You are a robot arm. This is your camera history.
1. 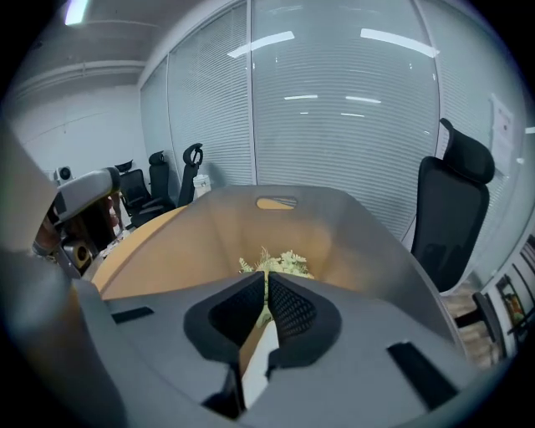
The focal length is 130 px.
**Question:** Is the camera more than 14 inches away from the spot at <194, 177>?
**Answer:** Yes

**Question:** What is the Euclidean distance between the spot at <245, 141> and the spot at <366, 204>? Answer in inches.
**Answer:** About 32.9 inches

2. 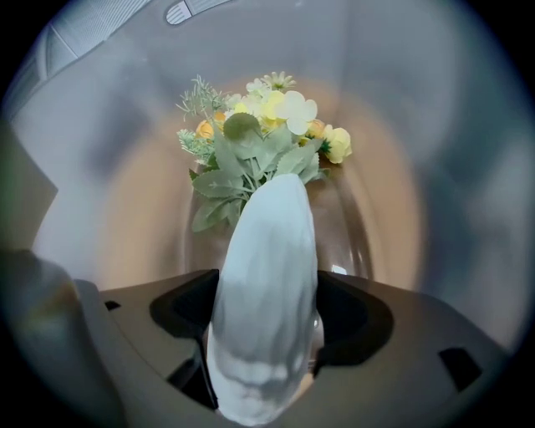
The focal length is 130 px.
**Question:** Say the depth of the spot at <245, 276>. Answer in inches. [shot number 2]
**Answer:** About 2.6 inches

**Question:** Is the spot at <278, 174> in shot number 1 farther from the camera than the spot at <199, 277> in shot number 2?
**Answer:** Yes

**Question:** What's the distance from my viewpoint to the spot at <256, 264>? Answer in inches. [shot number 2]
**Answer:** About 2.7 inches

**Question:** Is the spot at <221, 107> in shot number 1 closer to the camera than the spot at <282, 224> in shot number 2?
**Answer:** No

